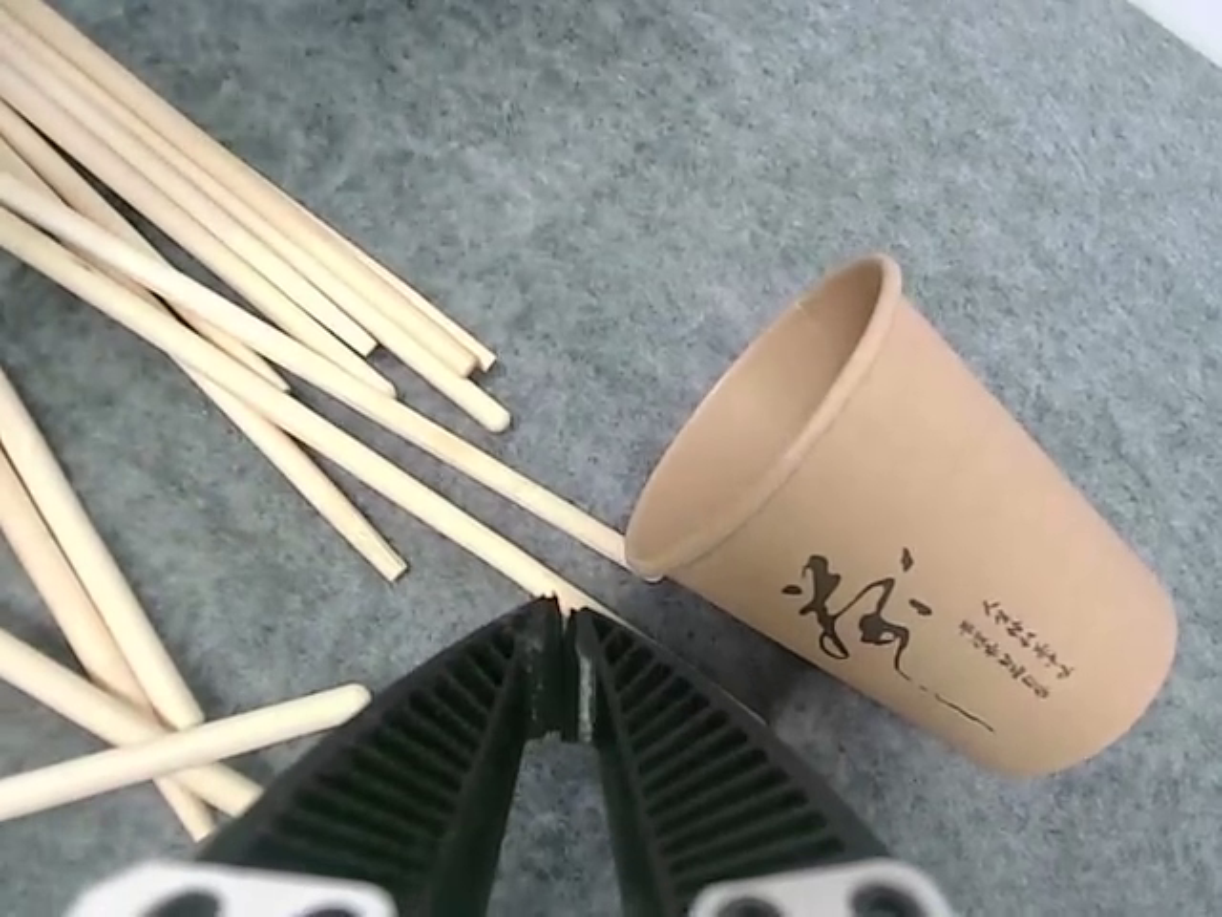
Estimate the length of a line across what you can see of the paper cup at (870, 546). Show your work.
Physical size ≈ 8.6 cm
Edge pixels: (726, 372), (1057, 770)
Size in the image = √((1057 - 726)² + (770 - 372)²) = 518 px
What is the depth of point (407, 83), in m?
0.170
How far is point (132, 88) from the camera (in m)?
0.150
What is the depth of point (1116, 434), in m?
0.198
